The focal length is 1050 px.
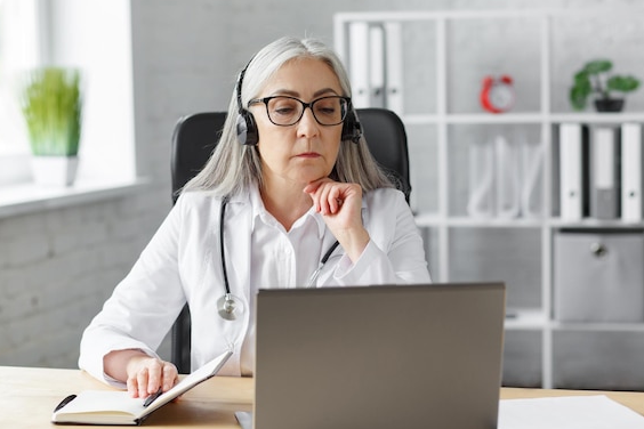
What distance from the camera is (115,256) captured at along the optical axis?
11.8 feet

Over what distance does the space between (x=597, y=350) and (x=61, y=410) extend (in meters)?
3.03

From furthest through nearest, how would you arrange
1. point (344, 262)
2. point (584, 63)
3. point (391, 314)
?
1. point (584, 63)
2. point (344, 262)
3. point (391, 314)

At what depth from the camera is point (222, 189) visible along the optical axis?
2096mm

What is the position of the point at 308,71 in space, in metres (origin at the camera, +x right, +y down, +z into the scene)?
(-0.02, -0.27, 1.99)

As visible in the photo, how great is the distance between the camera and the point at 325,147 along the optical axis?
1981 mm

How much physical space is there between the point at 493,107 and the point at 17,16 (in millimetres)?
1728

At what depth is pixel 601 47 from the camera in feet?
13.3

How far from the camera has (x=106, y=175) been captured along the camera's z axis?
367cm

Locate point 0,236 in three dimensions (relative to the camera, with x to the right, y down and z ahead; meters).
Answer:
(-0.91, 0.06, 2.97)

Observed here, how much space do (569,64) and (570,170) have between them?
589 millimetres

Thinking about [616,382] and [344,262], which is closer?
[344,262]

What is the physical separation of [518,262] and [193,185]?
2.34 meters

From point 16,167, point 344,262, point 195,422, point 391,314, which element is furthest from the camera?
point 16,167

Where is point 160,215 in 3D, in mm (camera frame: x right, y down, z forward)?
(-606, 2, 3928)

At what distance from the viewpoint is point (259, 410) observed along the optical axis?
1.28 metres

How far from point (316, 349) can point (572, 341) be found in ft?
10.2

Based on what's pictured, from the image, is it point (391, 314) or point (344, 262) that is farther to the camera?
point (344, 262)

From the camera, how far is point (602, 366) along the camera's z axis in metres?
4.18

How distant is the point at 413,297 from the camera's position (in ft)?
4.13

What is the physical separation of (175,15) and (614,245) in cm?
181

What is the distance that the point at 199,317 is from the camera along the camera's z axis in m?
2.00
